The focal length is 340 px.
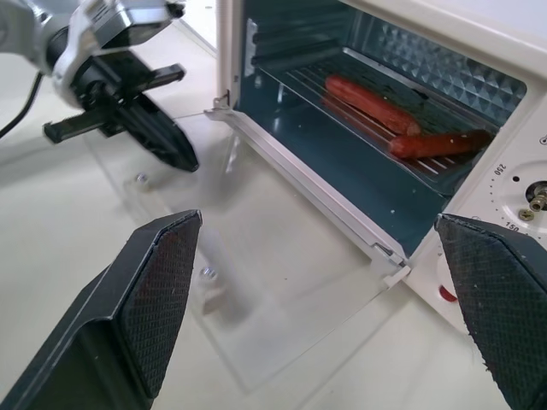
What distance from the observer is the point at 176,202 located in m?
0.32

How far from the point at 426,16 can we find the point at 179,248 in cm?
17.1

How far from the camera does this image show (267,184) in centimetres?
34.6

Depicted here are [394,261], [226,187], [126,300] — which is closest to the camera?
[126,300]

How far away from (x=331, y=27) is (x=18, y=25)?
0.996 feet

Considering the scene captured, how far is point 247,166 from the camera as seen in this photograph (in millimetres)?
364

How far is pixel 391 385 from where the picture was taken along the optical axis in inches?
8.77

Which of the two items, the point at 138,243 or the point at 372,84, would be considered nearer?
the point at 138,243

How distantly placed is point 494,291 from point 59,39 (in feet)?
1.04

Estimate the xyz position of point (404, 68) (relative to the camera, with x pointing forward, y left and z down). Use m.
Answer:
(0.408, -0.164, -0.166)

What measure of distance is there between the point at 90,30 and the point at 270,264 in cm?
21.6

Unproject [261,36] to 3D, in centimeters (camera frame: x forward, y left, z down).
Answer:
(33.2, 0.7, -16.7)

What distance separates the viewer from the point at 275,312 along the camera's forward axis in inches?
9.91

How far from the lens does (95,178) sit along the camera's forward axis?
0.32 meters

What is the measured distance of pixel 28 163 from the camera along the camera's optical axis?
329 mm

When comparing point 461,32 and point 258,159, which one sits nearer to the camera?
point 461,32

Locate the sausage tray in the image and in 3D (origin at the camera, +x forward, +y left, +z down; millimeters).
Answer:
[376, 128], at (343, -109, -78)

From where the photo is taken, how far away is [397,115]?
332mm
